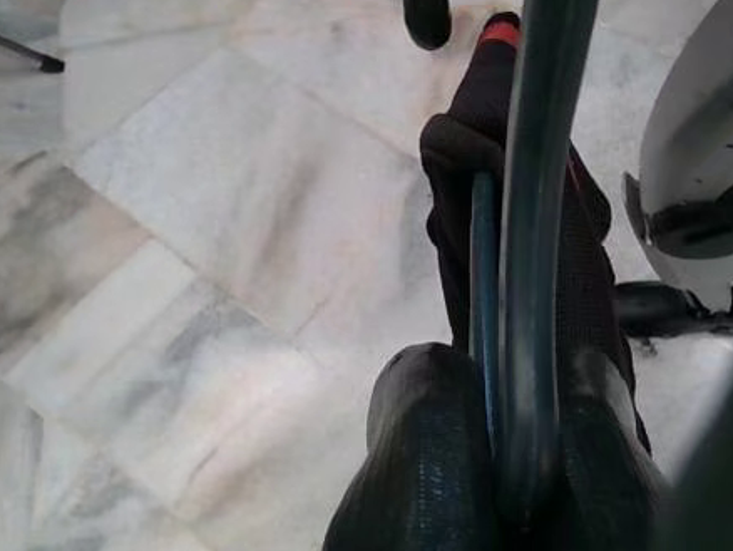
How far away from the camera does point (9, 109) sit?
1.226m

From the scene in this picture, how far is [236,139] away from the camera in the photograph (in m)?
1.060

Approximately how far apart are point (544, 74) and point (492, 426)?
0.036m

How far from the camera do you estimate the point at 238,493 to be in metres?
0.880

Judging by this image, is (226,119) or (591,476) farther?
(226,119)

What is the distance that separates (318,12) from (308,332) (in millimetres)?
526

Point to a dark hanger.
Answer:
[539,200]

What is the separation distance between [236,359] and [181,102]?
44.4 centimetres

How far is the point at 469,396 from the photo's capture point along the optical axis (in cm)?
7.1

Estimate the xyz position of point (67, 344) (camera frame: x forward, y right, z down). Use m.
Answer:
(1.036, -0.438, 0.103)

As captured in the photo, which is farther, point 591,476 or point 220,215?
point 220,215

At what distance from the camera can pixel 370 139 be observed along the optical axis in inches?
38.91

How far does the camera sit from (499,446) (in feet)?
0.224

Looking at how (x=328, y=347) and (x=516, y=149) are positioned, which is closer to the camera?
(x=516, y=149)

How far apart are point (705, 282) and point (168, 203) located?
0.801 meters

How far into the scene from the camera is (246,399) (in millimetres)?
917

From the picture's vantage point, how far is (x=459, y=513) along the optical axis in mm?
60

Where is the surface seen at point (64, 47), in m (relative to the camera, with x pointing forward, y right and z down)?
(1.239, -0.522, -0.395)
